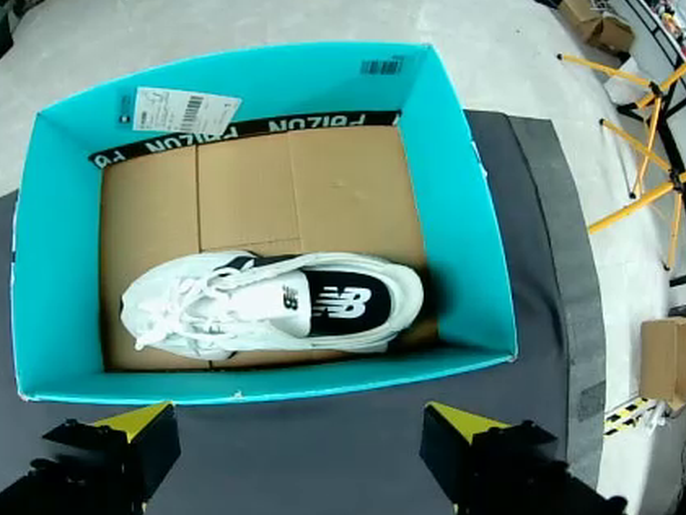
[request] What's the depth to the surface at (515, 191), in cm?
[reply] 43.0 cm
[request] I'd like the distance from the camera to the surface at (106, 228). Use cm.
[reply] 35.1 cm
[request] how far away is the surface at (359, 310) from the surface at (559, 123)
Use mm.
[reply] 1805 mm
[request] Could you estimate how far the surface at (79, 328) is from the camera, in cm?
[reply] 27.9 cm
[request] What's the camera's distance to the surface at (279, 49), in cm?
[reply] 26.0 cm
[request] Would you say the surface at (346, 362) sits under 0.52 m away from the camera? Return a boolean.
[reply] true
